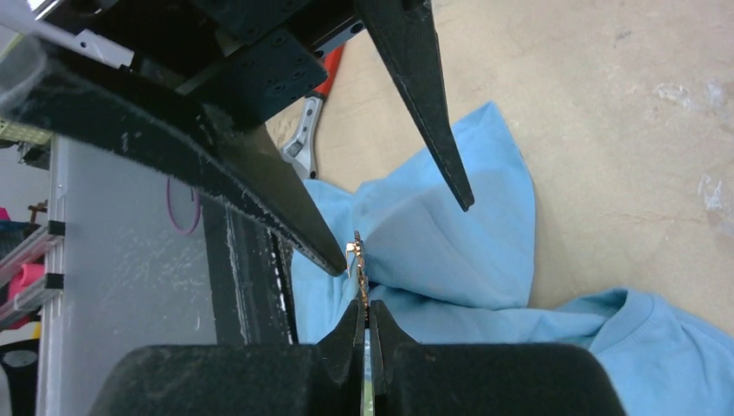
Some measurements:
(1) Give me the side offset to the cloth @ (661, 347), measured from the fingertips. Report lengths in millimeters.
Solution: Right 188 mm
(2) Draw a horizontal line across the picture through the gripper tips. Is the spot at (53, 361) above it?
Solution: No
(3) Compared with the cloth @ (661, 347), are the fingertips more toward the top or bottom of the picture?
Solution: Top
